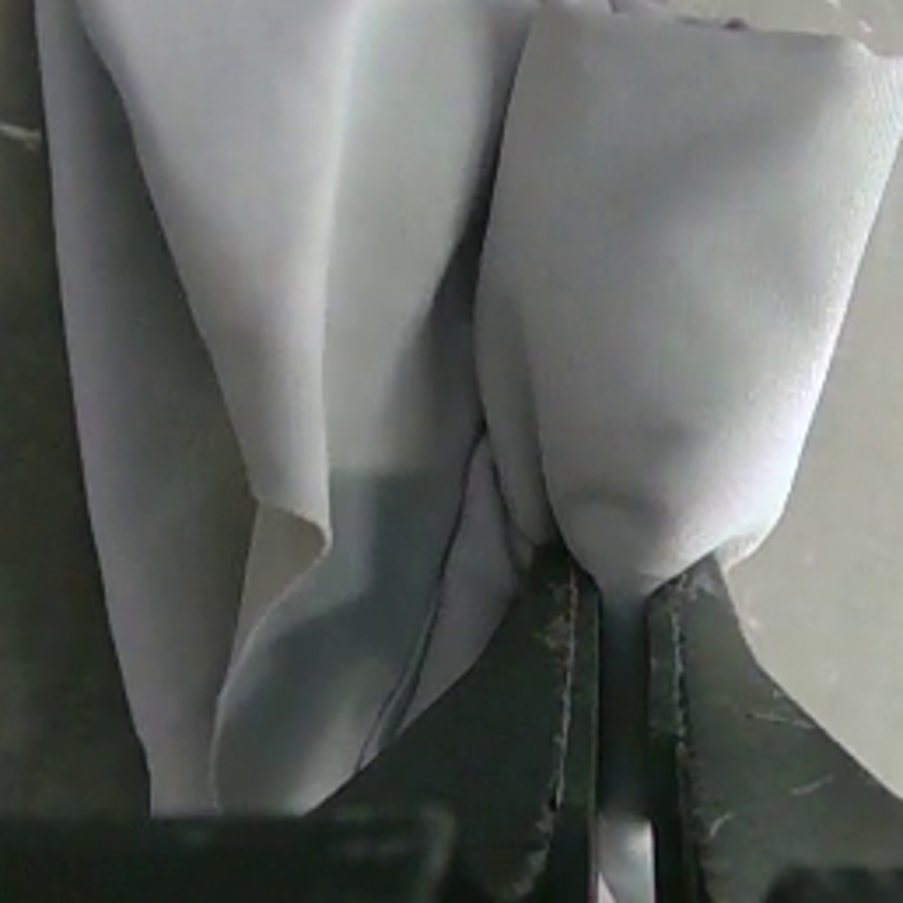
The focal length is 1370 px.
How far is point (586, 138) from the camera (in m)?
0.12
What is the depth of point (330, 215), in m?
0.11
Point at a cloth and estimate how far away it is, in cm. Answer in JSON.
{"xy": [456, 274], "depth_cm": 12.8}
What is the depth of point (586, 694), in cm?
10.2
